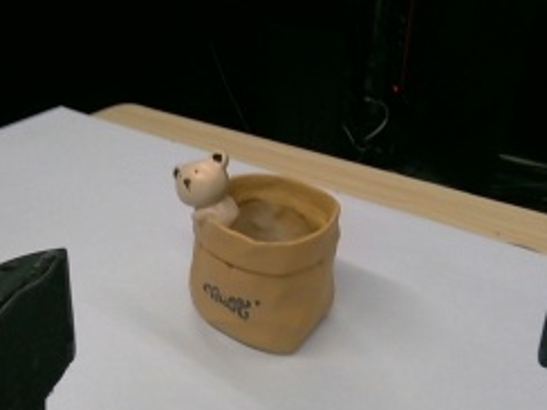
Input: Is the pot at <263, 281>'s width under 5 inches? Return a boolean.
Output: True
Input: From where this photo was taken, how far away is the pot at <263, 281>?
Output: 24.4 centimetres
